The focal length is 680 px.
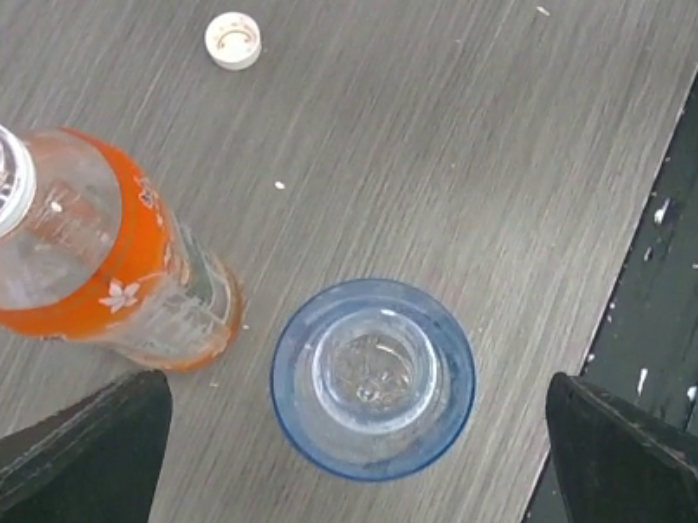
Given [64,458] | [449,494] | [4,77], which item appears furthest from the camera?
[4,77]

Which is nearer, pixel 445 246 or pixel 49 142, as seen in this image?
pixel 49 142

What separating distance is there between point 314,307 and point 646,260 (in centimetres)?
24.6

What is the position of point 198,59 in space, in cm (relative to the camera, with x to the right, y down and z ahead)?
(-8.6, -11.5, 40.0)

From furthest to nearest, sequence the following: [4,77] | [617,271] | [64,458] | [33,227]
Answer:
[4,77] → [617,271] → [33,227] → [64,458]

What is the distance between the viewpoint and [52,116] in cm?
39.4

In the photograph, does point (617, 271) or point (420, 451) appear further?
point (617, 271)

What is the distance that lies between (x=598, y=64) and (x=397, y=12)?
0.396 feet

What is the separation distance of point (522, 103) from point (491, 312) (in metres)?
0.123

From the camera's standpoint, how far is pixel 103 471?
0.111 metres

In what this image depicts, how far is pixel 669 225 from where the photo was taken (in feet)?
1.224

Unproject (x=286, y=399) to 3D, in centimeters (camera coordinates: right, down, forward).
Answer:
(-1.7, 3.8, 18.8)

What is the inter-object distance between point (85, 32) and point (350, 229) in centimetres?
19.4

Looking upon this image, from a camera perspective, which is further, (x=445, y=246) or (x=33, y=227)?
(x=445, y=246)

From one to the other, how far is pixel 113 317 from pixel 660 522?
0.536 feet

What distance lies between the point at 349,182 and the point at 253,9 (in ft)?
0.394

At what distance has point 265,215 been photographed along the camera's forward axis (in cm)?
37.8

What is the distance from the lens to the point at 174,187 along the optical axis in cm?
38.3

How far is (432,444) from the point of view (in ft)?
0.599

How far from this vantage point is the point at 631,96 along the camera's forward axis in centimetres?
39.1

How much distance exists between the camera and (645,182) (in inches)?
14.91

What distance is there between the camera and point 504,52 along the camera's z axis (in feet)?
1.308

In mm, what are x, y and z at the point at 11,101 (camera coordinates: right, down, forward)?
(-191, -90, 396)
